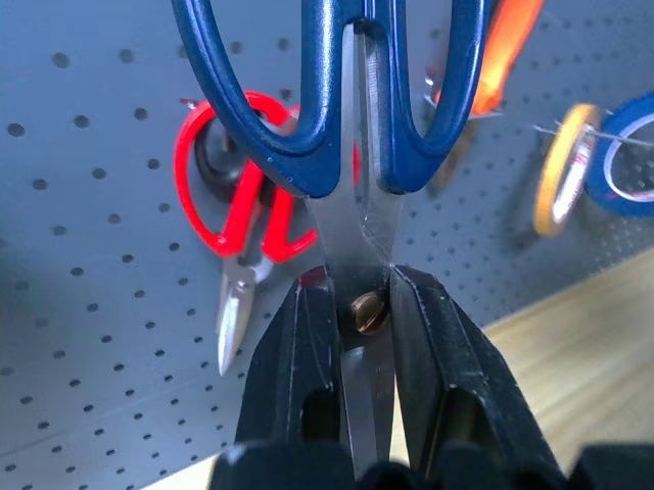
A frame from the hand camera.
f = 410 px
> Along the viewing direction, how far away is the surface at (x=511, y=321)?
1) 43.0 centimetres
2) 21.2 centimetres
1
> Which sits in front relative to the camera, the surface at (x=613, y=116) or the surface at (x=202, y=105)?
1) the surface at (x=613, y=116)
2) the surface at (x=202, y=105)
2
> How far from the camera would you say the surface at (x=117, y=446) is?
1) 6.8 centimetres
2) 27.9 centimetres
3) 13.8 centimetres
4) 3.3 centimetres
2
